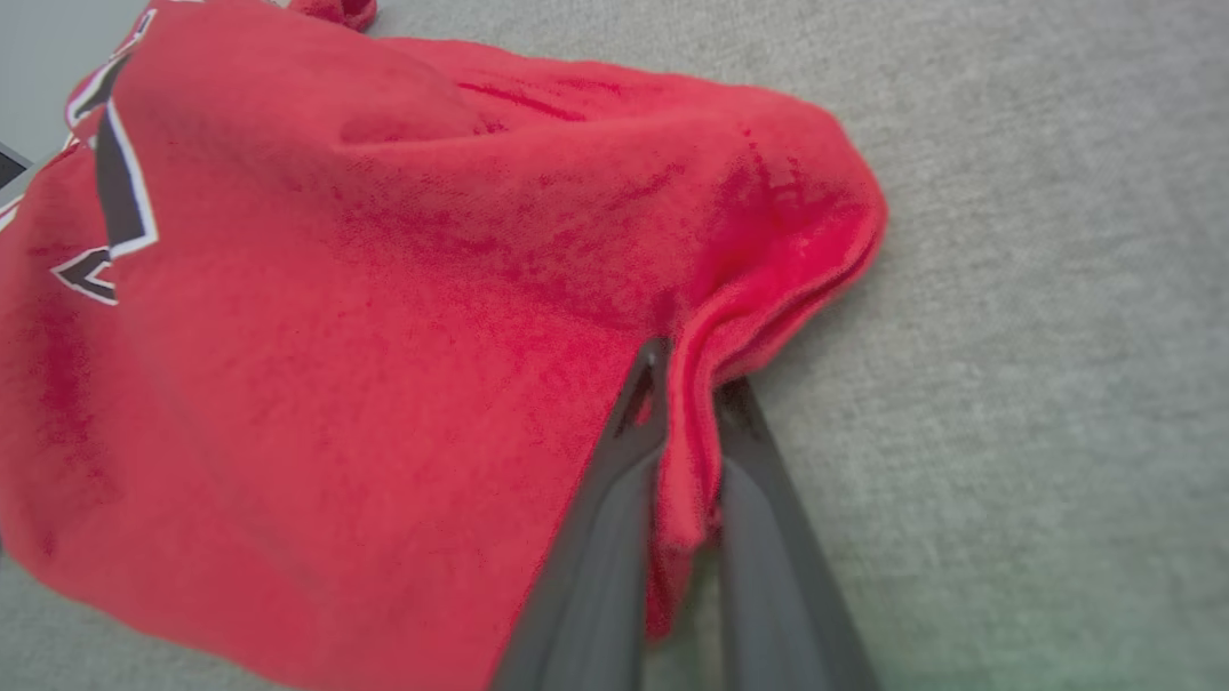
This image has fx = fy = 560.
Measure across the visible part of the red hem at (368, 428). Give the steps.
True size ≈ 15.4 cm
Endpoints: (296, 688), (477, 43)
Size in the image = sqrt((477 - 296)^2 + (688 - 43)^2) = 670 px
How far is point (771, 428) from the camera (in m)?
0.086
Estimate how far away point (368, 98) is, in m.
0.103
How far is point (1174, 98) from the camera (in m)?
0.089
